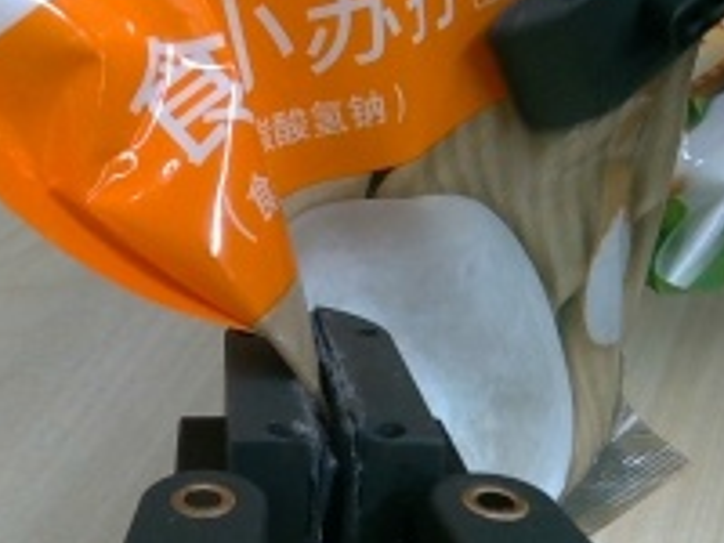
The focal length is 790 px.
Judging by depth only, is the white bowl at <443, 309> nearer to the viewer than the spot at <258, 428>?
No.
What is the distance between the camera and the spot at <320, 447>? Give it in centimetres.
8.1 centimeters.
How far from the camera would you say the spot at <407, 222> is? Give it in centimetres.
11.8 centimeters.
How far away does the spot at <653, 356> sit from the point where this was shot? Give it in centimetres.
22.7 centimeters.
